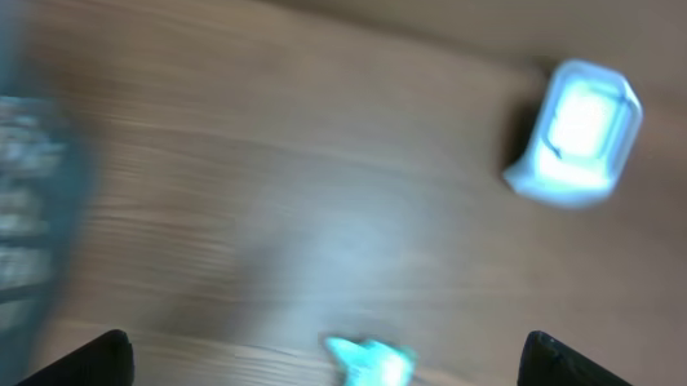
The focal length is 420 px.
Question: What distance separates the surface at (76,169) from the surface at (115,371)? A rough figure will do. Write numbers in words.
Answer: three hundred eighty-nine millimetres

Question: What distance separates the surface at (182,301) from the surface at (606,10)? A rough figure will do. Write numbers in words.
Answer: five hundred thirty-one millimetres

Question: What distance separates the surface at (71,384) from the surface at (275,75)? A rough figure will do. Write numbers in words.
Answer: four hundred twenty-one millimetres

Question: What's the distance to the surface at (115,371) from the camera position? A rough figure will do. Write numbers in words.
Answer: eighty-one millimetres

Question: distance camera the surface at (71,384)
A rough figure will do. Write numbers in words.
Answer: sixty-seven millimetres

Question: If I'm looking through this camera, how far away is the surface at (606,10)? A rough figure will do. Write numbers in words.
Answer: four hundred sixty-two millimetres

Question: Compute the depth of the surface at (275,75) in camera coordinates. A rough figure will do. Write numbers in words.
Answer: four hundred fifty-five millimetres

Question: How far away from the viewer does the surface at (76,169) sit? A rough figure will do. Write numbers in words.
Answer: three hundred ninety-eight millimetres

